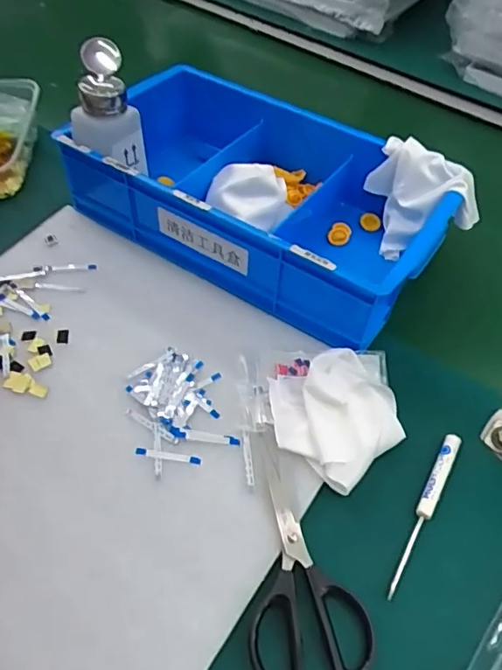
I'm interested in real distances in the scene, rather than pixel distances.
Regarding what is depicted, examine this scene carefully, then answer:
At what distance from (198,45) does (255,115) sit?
0.544 metres

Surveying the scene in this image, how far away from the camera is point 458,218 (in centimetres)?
50.5

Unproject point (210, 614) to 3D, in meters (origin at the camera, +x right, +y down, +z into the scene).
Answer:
(-0.026, 0.182, 0.349)

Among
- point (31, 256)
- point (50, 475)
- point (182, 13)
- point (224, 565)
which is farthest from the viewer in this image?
point (182, 13)

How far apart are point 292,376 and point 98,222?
29.5 centimetres

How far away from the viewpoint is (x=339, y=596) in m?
0.355

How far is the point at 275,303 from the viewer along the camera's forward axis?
0.488 meters

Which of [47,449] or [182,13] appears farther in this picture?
[182,13]

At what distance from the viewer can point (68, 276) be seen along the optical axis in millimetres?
530

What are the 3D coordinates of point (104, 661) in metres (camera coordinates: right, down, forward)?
(-0.092, 0.204, 0.335)

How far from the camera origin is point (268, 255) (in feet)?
1.500

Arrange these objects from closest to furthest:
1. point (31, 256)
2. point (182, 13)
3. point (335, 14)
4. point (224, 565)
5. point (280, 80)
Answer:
point (224, 565)
point (31, 256)
point (335, 14)
point (280, 80)
point (182, 13)

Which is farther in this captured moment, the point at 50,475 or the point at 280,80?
the point at 280,80

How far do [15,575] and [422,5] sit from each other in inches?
39.26

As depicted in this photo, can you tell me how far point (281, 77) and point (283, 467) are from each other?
83.5 centimetres

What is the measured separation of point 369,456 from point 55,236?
38.9cm

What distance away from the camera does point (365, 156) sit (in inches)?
21.81

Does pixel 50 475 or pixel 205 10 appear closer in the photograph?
pixel 50 475

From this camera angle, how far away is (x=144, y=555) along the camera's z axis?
37.1 cm

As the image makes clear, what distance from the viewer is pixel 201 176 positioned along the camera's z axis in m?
0.561

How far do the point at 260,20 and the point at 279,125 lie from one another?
507 millimetres

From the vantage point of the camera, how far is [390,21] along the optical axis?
0.848 meters

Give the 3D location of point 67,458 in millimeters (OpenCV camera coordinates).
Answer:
(-143, 96, 418)
